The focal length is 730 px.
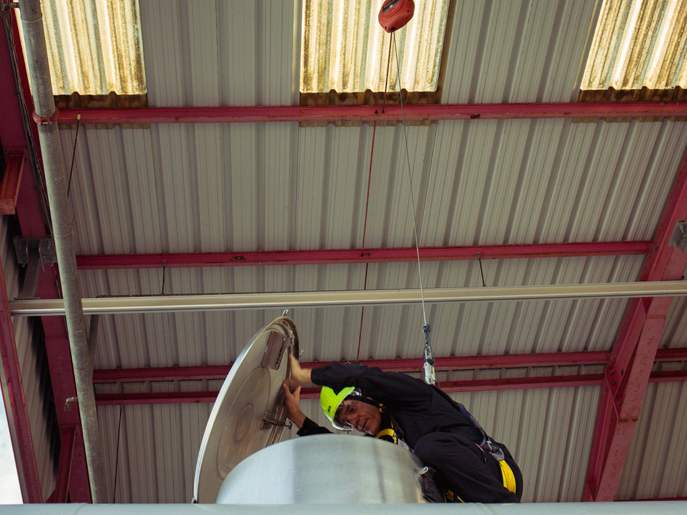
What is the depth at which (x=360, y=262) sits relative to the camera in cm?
1004

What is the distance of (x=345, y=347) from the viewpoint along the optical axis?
11.0 m

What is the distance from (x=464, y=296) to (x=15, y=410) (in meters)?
5.59

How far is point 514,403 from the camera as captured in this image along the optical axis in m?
11.8

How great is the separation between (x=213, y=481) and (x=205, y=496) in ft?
0.39

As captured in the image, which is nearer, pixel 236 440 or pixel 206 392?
pixel 236 440

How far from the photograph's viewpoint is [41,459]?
9.69 m

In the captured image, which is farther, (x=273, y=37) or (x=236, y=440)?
(x=273, y=37)

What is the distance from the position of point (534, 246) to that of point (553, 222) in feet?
1.38

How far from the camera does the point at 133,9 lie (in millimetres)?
7820

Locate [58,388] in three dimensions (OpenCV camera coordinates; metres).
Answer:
(-3.91, 1.80, 9.90)

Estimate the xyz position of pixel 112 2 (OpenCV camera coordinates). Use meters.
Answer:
(-2.49, -2.75, 7.76)

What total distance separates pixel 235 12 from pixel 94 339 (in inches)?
187

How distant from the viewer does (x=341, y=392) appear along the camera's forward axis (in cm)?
441

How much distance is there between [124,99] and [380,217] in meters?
3.56

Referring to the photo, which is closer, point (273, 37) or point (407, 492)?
point (407, 492)

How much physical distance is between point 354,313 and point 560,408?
3.95 meters

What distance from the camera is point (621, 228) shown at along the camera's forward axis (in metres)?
10.2

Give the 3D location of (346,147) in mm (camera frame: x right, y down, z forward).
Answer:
(36, -1365, 9040)

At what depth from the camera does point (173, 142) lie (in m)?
8.77

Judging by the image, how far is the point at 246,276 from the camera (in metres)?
10.0

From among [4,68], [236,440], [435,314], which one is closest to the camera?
[236,440]

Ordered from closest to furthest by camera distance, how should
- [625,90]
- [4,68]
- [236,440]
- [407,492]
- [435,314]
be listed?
[407,492], [236,440], [4,68], [625,90], [435,314]
